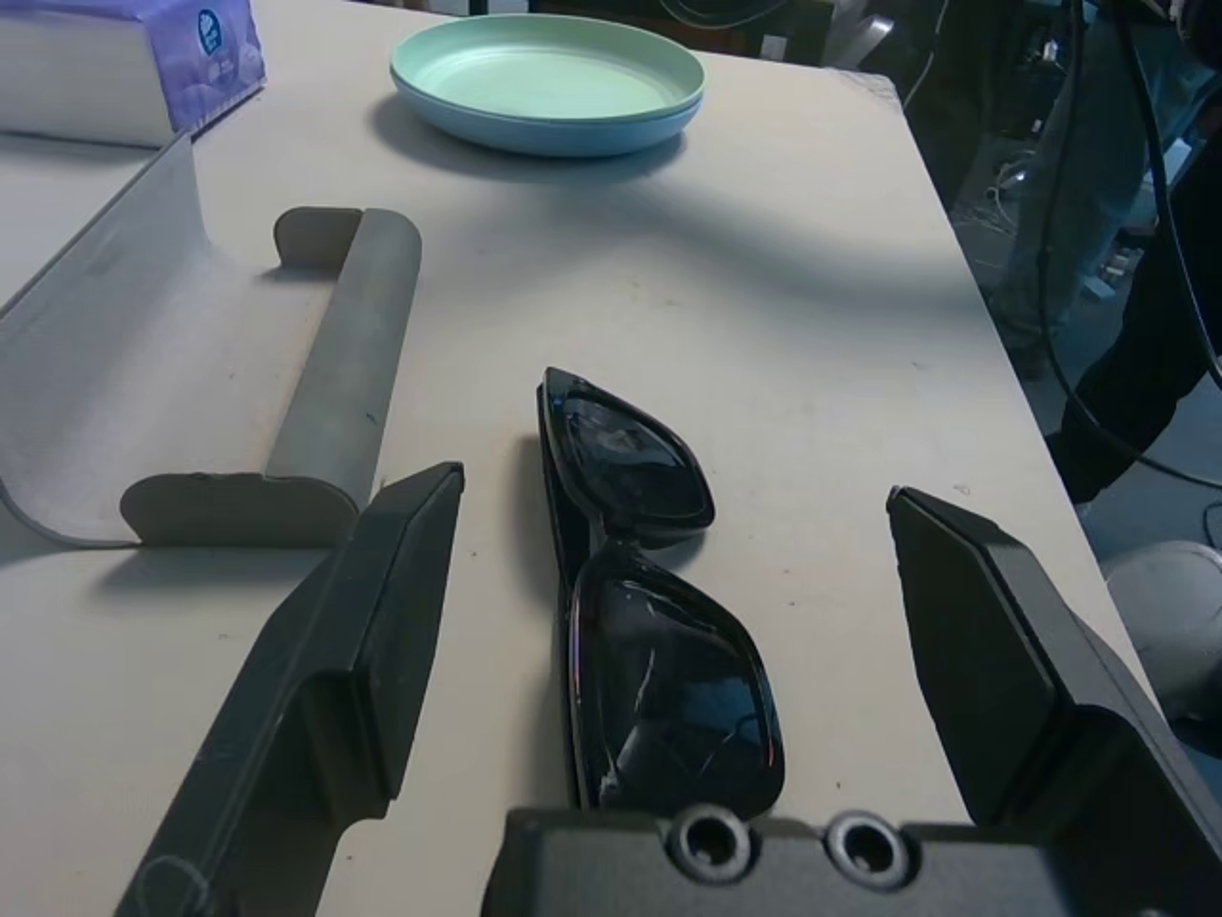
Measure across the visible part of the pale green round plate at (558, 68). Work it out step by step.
True size ~ 20.4 cm
Opposite edges: (394, 57), (702, 79)
Apparent size = sqrt((702 - 394)**2 + (79 - 57)**2) = 309 px
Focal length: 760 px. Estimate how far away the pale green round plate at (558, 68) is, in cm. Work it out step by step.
Distance = focal length * true size / apparent size = 760 * 20.4 / 309 = 50.2 cm
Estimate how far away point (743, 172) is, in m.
0.462
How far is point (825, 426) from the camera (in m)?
0.294
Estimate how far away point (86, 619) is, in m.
0.206
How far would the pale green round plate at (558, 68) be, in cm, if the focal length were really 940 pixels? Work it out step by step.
Distance = focal length * true size / apparent size = 940 * 20.4 / 309 = 62.1 cm
